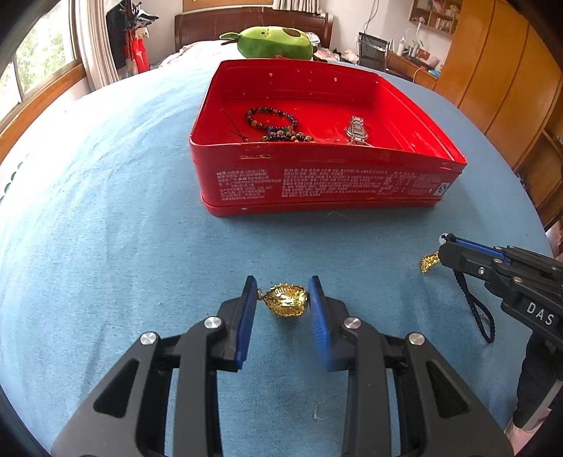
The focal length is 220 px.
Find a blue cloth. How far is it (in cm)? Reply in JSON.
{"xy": [106, 229], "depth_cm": 15.0}
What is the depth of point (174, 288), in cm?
13.4
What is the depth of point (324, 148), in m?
0.128
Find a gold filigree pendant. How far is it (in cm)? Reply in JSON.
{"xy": [286, 301], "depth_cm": 11.7}
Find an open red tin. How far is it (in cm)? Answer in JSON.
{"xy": [317, 151], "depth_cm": 12.9}
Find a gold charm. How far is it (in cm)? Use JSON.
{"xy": [429, 262], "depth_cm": 15.0}
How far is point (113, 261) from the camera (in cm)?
13.7
